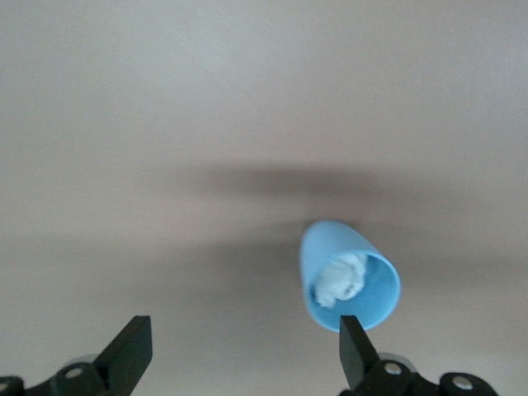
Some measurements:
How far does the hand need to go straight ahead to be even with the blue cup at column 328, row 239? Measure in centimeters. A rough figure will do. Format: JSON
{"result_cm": 14}
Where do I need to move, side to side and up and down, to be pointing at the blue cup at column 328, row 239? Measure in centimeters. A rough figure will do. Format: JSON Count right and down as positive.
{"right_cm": 7, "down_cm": -1}
